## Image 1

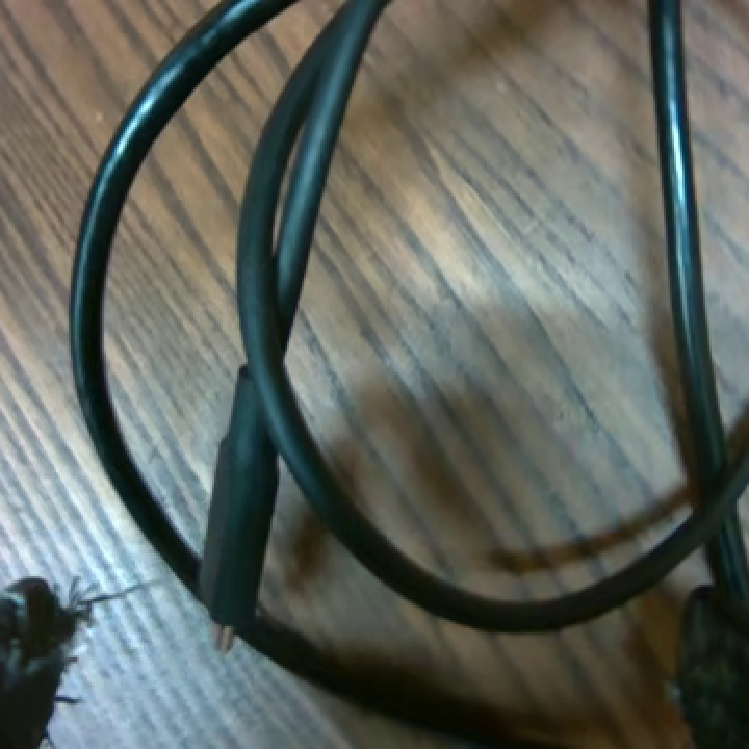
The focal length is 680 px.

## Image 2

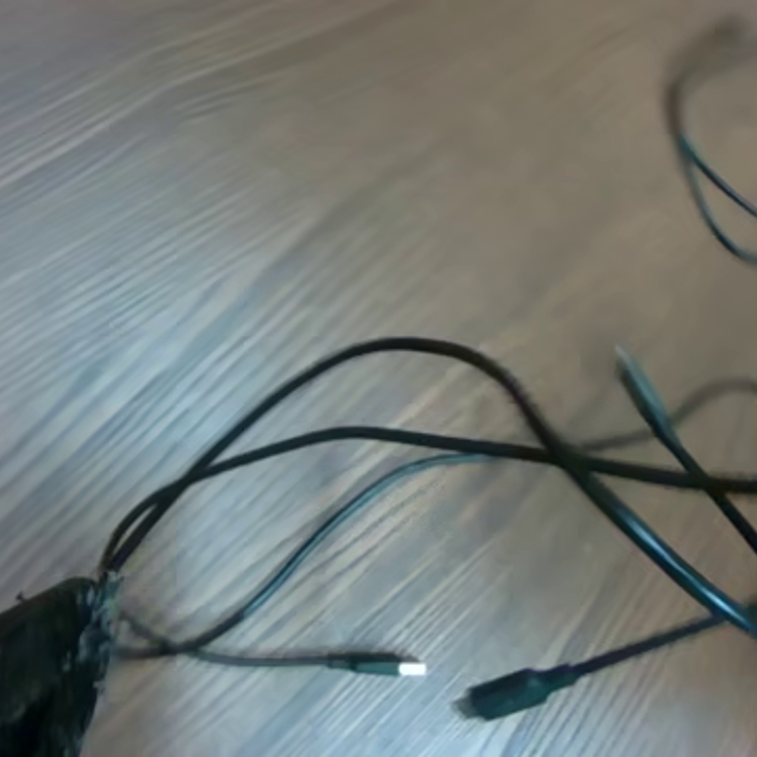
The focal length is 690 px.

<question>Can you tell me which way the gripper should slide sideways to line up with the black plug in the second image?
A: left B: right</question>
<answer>B: right</answer>
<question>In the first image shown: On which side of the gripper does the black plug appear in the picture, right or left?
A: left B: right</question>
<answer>A: left</answer>
